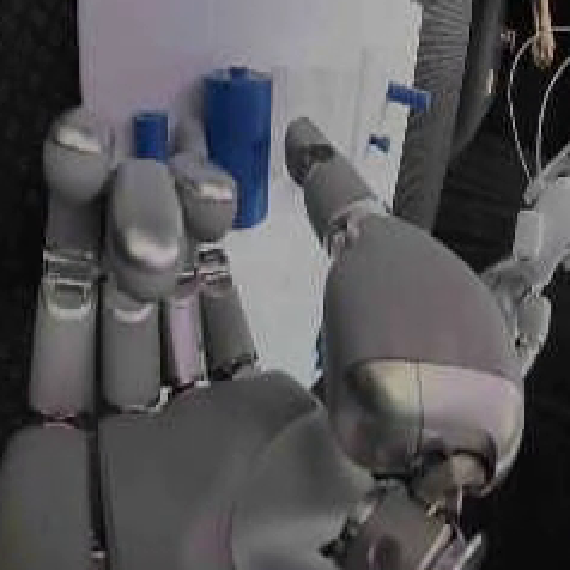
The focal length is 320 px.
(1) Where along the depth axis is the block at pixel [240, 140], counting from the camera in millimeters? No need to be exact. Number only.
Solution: 128
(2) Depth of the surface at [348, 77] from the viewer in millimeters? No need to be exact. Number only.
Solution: 227
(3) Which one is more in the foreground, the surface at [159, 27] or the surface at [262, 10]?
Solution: surface at [159, 27]
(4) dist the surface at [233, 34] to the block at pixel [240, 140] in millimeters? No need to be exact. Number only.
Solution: 51
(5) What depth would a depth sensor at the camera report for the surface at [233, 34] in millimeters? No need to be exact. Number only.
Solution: 137
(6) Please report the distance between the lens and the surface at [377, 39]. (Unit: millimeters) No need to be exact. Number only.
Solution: 244
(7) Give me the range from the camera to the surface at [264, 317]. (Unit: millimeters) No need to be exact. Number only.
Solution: 261
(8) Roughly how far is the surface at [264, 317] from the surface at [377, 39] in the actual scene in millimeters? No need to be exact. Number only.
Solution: 219
